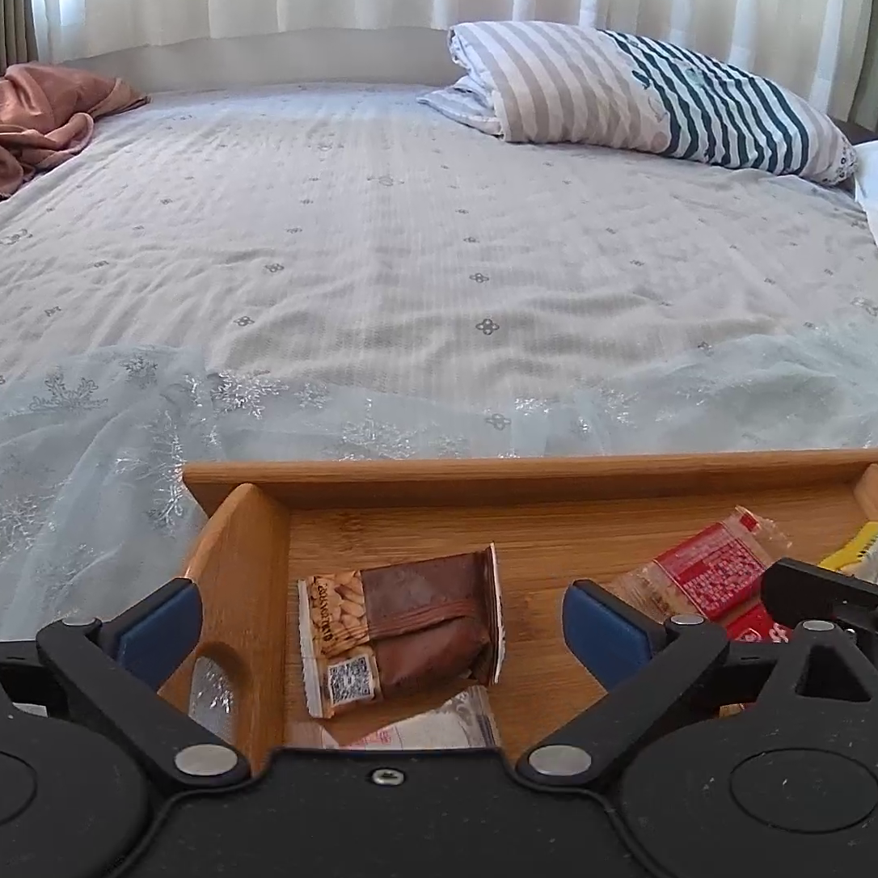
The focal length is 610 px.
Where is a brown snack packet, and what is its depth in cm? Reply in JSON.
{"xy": [383, 631], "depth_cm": 18.6}
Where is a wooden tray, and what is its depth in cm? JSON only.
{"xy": [559, 522], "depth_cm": 23.9}
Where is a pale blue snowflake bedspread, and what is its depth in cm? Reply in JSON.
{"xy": [6, 508], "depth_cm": 22.2}
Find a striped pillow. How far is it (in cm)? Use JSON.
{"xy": [536, 81], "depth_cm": 81.6}
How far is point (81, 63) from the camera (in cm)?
111.2
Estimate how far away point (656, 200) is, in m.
0.666
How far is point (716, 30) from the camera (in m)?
1.092
